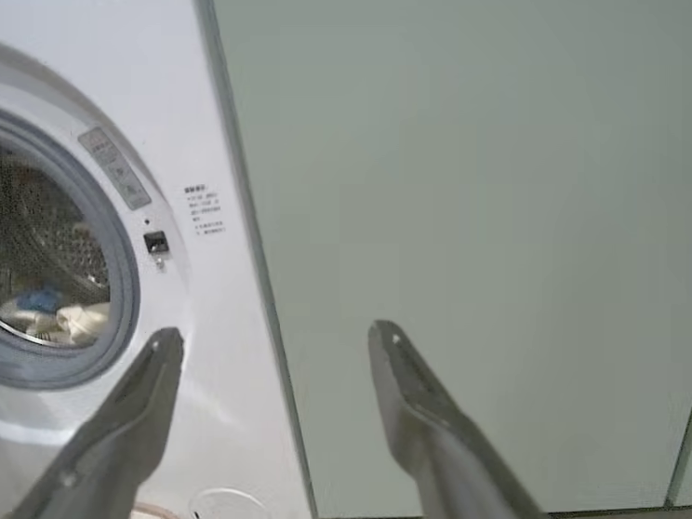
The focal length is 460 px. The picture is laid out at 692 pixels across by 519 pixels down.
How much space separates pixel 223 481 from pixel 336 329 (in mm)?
277

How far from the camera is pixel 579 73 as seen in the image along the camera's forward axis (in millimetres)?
386

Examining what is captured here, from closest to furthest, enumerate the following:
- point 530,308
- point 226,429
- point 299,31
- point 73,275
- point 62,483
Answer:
point 62,483 → point 299,31 → point 530,308 → point 226,429 → point 73,275

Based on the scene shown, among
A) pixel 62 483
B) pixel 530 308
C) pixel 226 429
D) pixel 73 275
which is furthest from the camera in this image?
pixel 73 275

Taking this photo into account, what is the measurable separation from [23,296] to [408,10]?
1.934 feet

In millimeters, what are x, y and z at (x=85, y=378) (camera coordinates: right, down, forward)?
(-323, 148, 518)

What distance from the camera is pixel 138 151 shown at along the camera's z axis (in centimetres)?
38.9

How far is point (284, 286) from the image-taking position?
44.6 centimetres

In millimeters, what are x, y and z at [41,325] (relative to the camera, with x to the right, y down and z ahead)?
(-428, 92, 581)

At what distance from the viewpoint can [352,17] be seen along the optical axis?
0.359 metres

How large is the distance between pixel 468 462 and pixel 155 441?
55mm

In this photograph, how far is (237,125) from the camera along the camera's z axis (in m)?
0.387

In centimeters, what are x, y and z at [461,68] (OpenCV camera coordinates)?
(8.9, -15.0, 37.9)

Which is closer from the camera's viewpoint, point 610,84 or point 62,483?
point 62,483

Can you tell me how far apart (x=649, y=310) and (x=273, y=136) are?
394 millimetres

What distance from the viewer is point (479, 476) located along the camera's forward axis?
0.070m

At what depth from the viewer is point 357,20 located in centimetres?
36.0

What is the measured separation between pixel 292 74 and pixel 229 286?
0.672ft

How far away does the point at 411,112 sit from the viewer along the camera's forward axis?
0.389 meters

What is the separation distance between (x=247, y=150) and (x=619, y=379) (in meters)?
0.444

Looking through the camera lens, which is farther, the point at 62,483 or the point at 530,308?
the point at 530,308

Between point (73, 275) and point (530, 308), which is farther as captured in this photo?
point (73, 275)

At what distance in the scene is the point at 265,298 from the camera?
456mm
